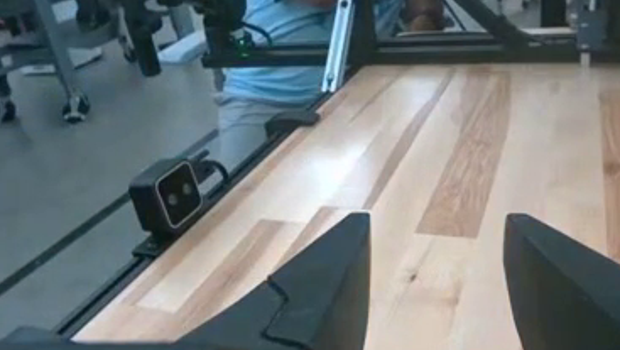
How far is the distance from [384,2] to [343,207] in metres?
0.473

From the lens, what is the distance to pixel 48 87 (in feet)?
12.953

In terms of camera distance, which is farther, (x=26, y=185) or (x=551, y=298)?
(x=26, y=185)

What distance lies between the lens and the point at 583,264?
3.05 inches

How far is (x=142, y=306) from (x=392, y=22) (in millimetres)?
589

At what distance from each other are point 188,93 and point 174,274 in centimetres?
300.7

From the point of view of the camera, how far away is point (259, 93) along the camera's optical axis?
920mm

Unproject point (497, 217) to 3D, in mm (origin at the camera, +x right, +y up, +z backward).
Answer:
(137, -31, -391)

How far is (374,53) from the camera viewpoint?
78.5cm

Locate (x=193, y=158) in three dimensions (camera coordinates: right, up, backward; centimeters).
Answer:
(-9.5, 1.5, -47.6)

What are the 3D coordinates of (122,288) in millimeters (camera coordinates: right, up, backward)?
(-126, -77, -404)

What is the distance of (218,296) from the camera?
374 mm

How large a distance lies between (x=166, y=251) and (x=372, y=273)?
0.163 meters

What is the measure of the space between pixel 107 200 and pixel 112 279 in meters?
1.973

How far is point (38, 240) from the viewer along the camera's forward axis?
2.095 m

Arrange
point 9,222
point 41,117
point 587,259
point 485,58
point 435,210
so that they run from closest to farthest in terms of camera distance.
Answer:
point 587,259, point 435,210, point 485,58, point 9,222, point 41,117

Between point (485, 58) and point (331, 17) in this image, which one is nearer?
point (485, 58)

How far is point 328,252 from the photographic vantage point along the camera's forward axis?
8.7 centimetres

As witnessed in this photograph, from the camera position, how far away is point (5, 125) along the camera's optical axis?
3.336 m

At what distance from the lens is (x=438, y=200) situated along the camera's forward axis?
426mm

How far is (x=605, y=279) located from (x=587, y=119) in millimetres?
497

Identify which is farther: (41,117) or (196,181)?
(41,117)

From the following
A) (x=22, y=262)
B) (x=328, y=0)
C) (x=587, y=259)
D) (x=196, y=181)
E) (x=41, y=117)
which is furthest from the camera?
(x=41, y=117)
